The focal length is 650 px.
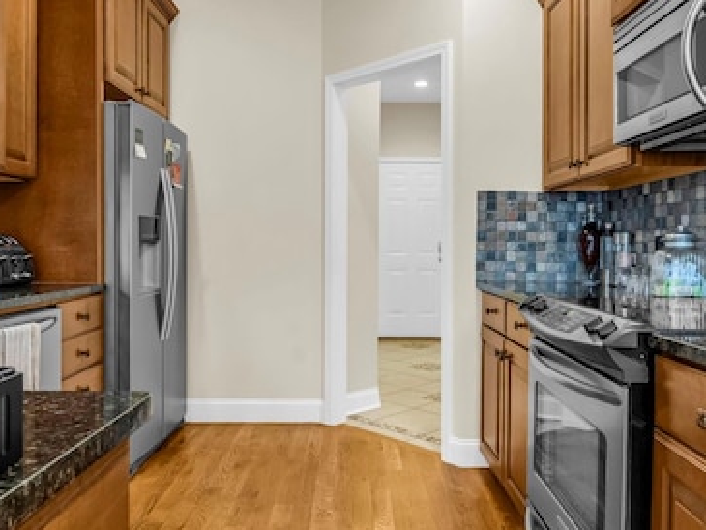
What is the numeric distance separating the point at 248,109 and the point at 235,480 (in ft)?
7.18

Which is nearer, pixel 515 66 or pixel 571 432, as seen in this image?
pixel 571 432

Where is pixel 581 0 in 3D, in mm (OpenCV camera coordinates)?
(919, -1062, 2592)

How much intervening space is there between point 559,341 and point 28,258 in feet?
7.62

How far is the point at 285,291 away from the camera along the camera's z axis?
13.2 feet

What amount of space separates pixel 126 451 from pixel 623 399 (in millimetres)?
1058

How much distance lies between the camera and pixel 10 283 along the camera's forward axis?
109 inches

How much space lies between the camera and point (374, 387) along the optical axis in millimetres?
4400

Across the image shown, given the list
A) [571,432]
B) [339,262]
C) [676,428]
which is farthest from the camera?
[339,262]

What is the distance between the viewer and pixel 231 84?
4.02 metres

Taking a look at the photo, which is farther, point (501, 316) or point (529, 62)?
point (529, 62)

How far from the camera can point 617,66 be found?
2.11m

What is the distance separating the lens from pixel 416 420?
4.06m

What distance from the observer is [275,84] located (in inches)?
158

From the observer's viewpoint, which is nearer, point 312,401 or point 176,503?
point 176,503

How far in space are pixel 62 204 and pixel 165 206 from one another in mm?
545

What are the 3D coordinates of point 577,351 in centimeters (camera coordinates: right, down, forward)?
(58, 22, 168)

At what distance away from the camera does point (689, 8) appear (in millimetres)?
1626

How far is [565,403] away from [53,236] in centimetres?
240

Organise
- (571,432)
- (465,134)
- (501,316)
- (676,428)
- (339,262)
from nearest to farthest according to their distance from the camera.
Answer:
(676,428) < (571,432) < (501,316) < (465,134) < (339,262)

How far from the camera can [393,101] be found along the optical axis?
7172 millimetres

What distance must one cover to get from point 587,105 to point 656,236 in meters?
0.59

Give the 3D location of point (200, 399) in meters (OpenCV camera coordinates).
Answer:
(-0.94, 0.83, 4.03)
